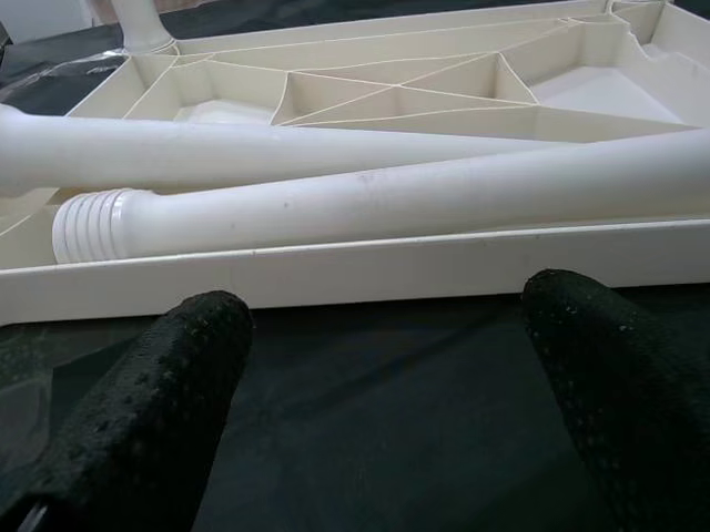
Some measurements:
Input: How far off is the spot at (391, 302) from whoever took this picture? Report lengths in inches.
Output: 7.8 inches
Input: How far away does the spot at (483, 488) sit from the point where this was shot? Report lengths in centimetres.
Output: 13.8 centimetres
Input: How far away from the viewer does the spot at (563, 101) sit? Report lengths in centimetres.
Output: 31.8 centimetres
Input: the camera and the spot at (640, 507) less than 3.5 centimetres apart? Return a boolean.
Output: False
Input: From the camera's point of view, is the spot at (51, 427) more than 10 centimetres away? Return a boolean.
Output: True
